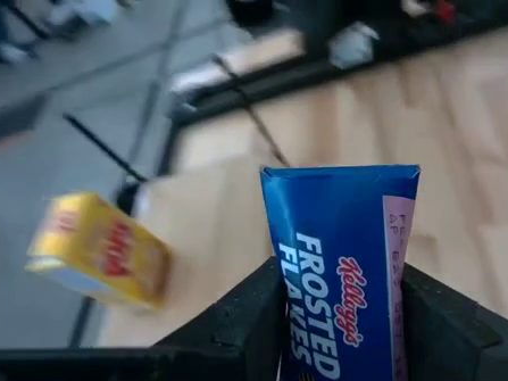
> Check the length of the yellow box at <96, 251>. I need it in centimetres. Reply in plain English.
Roughly 12.6 cm.
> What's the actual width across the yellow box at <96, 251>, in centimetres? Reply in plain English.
About 7.8 cm.
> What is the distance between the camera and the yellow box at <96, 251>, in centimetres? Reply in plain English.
The camera is 31.9 cm from the yellow box at <96, 251>.
